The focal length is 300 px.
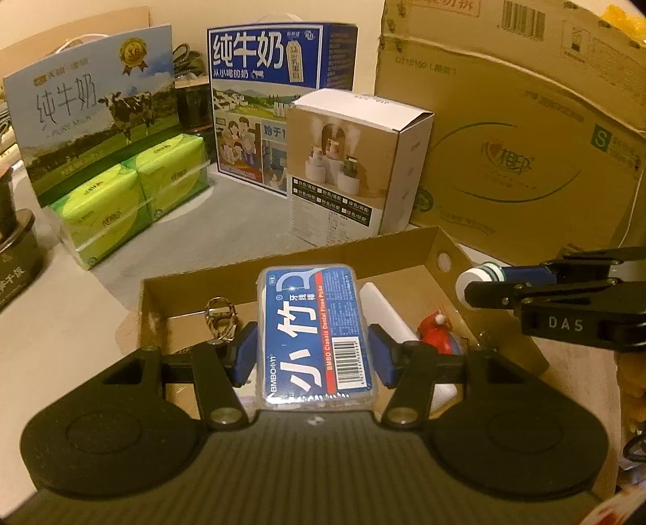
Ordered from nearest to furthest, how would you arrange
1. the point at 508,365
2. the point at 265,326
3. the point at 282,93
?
the point at 508,365 → the point at 265,326 → the point at 282,93

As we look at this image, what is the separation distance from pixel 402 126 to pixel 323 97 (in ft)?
0.357

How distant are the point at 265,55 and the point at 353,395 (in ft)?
1.366

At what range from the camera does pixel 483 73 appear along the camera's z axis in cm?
26.8

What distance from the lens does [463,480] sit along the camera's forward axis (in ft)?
0.124

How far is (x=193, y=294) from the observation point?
283 mm

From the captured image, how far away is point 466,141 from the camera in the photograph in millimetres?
332

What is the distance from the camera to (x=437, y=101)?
0.321m

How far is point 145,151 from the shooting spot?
0.403 m

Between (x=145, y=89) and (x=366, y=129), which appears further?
(x=145, y=89)

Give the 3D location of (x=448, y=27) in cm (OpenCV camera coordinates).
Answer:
(16.1, -27.5, 25.7)

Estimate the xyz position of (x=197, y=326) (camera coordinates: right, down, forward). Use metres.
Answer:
(-0.122, 0.073, 0.290)

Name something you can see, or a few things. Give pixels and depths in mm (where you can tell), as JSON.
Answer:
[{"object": "metal key ring", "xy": [220, 317]}, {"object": "white stick", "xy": [390, 311], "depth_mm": 279}]

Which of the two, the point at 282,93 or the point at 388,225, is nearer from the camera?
the point at 388,225

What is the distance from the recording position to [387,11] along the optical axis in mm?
284

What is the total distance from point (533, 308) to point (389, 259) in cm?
22.3

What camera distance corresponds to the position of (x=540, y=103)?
246 mm

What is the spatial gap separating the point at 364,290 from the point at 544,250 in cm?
28.9
